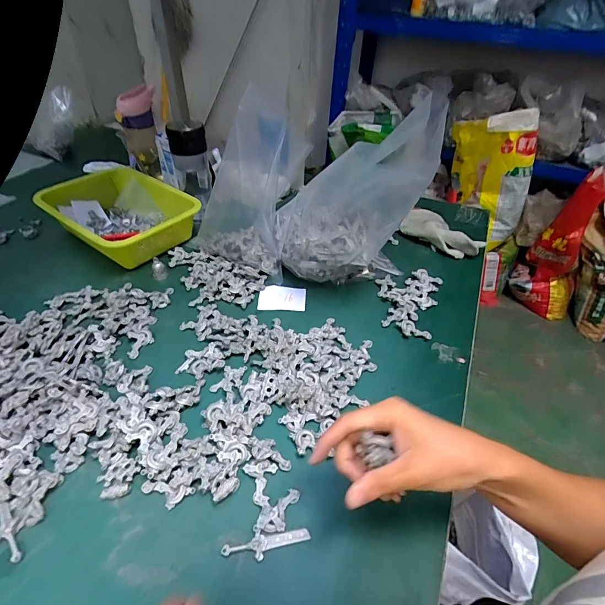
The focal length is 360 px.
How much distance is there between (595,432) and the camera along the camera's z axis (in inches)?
47.01

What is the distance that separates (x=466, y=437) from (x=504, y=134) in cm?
149.6

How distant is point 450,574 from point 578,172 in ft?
5.769

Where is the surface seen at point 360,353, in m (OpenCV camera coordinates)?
(0.078, 0.069, 0.481)

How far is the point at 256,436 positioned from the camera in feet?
1.308

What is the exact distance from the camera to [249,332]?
1.640 feet

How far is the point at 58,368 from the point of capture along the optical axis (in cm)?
43.7

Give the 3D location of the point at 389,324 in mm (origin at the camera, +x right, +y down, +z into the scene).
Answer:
(129, 33, 528)

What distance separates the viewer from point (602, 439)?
3.849 feet

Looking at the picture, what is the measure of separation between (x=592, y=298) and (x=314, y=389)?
1.709 m

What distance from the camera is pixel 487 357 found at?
4.491 feet

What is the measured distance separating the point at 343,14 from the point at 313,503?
2147mm

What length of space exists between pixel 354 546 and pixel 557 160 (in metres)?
1.869

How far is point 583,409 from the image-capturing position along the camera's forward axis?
1273mm

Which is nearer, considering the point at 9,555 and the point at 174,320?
the point at 9,555

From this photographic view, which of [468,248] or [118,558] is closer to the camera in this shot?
[118,558]

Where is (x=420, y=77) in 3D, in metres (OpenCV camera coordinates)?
(0.625, -1.196, 1.894)

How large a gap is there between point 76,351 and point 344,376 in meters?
0.351

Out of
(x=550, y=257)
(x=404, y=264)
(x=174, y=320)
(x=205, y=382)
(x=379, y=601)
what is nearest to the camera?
(x=379, y=601)

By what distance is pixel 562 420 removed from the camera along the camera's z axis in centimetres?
121.2

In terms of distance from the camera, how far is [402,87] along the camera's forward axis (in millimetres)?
2086

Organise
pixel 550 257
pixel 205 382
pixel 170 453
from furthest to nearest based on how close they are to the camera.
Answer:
1. pixel 550 257
2. pixel 205 382
3. pixel 170 453

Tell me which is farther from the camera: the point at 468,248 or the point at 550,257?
the point at 550,257
